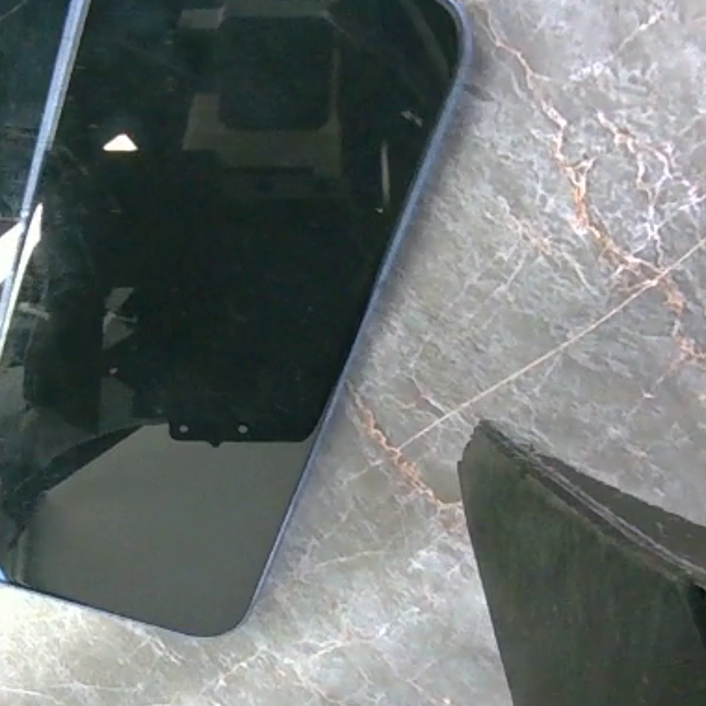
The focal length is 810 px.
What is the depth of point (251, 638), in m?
0.19
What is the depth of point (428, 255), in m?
0.16
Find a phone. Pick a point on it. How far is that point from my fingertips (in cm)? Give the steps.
Where the fingertips would meet: pixel (229, 436), depth ~ 15.0 cm
Phone: pixel (261, 64), depth ~ 15.0 cm
Ahead = object depth - fingertip depth = 15.0 - 15.0 = 0.0 cm
Right of the fingertips ~ 0.6 cm
Down from the fingertips ~ -7.0 cm
Straight-line distance = sqrt(ahead**2 + right**2 + down**2) = sqrt(0.0**2 + 0.6**2 + (-7.0)**2) = 7.0 cm
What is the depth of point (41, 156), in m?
0.16
